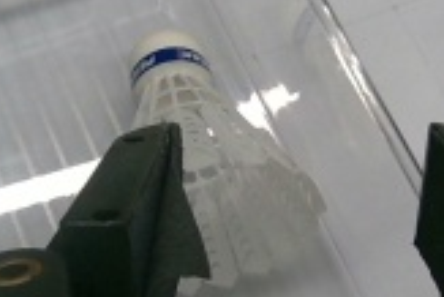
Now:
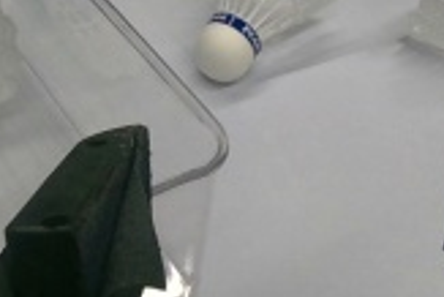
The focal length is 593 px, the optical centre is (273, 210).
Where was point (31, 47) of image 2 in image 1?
[295, 131]
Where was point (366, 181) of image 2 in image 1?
out of view
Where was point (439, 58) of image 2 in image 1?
out of view
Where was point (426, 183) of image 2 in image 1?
out of view
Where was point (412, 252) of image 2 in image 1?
out of view
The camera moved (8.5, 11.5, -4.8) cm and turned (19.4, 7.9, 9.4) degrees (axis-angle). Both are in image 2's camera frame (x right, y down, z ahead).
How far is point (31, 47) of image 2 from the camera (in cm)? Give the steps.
In image 1: (295, 131)
Lens distortion: small
Without the rotation = (295, 131) rotated by (-19.4, -7.9, -9.4) degrees = (216, 338)
Parallax in y = 338 - 47 = 291 px
Pixels from centre = 338 - 210 = 128 px
Depth = (focal length × move down - pixels from centre × move ahead) / parallax = (593 × 11.5 - 128 × (-4.8)) / 291 = (6819.5 - (-614.4)) / 291 = 7433.9 / 291 = 25.5 cm
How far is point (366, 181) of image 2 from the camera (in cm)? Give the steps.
In image 1: out of view, so can't triangulate
Estimated depth ≈ 24.4 cm
